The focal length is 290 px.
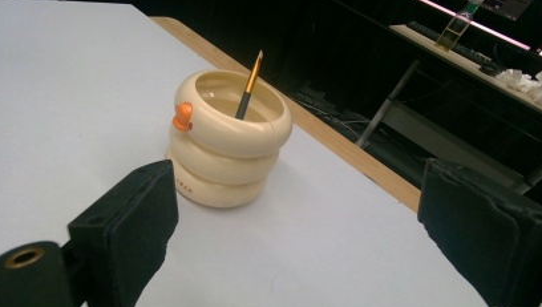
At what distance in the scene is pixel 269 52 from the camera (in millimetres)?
1573

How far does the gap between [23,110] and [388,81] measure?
2.021m

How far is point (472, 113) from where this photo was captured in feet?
4.896

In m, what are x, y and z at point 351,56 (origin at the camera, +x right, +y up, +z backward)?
(0.563, 0.680, -2.016)

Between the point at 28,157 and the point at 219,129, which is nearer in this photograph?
the point at 219,129

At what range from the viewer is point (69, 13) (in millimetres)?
448

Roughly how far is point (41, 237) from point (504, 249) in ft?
0.845

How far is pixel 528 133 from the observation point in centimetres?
133.7

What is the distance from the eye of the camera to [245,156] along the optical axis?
22.9cm

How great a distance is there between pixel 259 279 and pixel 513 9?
1.607m

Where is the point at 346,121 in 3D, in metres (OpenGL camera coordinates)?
(0.543, 0.231, -2.086)

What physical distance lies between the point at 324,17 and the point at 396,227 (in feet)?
5.000

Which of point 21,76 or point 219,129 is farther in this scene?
point 21,76

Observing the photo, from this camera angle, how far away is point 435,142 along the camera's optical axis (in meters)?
1.598

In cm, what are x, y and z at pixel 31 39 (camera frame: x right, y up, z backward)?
(-30.4, 14.5, -36.6)

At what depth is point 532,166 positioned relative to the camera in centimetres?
140.4

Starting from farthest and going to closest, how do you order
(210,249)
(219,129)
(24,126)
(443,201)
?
(24,126) → (210,249) → (219,129) → (443,201)

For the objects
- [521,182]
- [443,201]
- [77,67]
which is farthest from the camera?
[521,182]

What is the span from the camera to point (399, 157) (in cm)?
203.5

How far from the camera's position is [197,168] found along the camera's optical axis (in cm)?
23.9

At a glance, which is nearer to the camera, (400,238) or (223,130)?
(223,130)

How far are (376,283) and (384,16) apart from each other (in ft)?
6.211

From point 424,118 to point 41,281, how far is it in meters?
1.792
